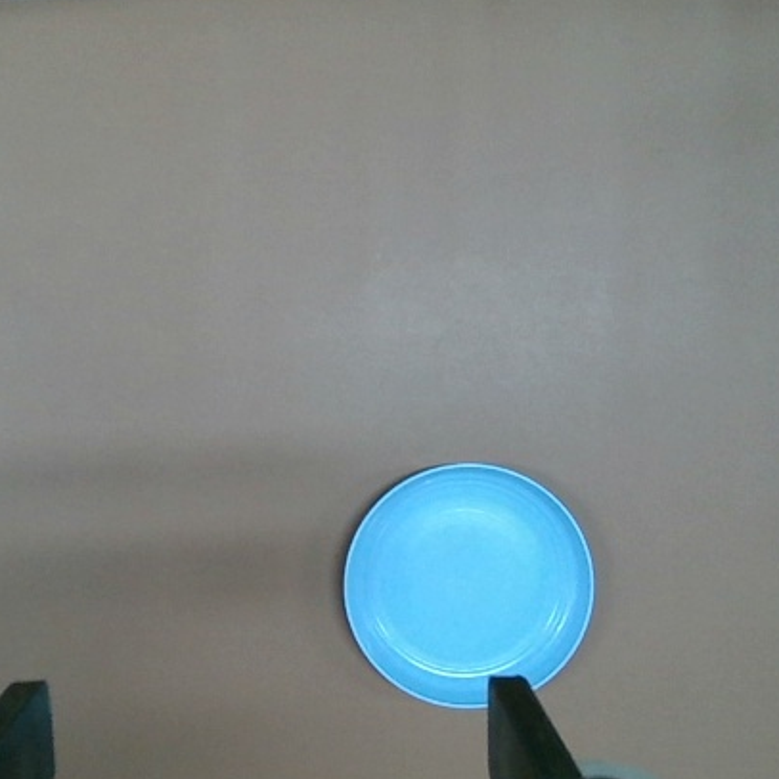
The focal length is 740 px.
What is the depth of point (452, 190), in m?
0.594
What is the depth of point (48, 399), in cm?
61.6
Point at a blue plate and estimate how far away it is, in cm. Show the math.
Location: (466, 563)
Edges: (345, 585), (592, 585)
Size in pixels = 592 − 345 = 247 px
Real size ≈ 19.5 cm
Distance from the camera = focal length × real size / size in pixels = 740 × 19.5 / 247 = 58.4 cm
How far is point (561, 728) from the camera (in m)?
0.611
